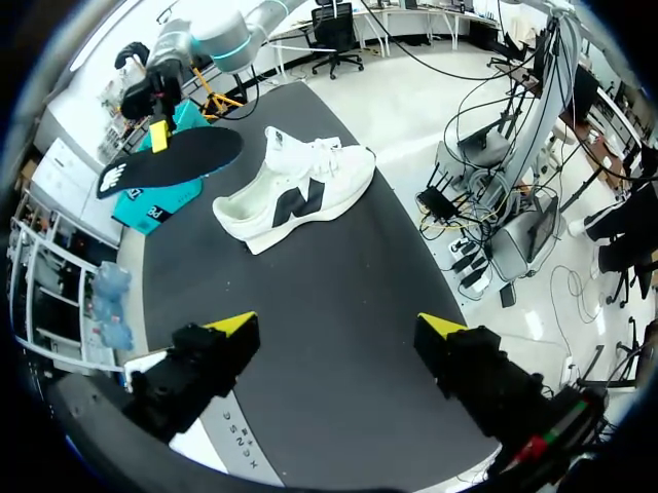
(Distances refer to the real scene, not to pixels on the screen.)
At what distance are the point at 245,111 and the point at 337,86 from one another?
1772 millimetres

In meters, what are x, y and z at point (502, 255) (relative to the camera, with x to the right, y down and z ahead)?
(0.757, 0.060, 0.757)

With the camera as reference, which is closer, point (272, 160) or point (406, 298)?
point (272, 160)

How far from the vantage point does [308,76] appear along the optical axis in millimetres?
2174

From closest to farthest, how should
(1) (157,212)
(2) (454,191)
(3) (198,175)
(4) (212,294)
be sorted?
(3) (198,175), (4) (212,294), (1) (157,212), (2) (454,191)

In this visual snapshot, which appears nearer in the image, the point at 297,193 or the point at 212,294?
the point at 297,193

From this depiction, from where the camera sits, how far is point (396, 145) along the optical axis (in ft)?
4.571

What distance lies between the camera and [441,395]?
232 mm

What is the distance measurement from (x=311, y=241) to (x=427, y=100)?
1981 millimetres

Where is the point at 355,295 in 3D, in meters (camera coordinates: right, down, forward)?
(0.033, 0.081, 0.322)

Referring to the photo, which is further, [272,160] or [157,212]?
[157,212]

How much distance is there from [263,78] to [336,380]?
3643 millimetres

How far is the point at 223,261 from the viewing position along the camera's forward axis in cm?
40.0

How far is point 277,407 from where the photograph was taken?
0.893 feet

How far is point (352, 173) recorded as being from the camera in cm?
35.1

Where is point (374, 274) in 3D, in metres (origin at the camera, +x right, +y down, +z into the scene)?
(0.063, 0.050, 0.327)

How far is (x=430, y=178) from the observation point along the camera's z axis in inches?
40.16

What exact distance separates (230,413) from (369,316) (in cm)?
29.7

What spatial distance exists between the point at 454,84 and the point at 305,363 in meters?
2.671

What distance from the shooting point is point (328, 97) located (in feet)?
6.030

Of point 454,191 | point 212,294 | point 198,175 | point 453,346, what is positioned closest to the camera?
point 453,346

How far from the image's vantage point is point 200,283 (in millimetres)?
393

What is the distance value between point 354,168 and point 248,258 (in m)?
0.253
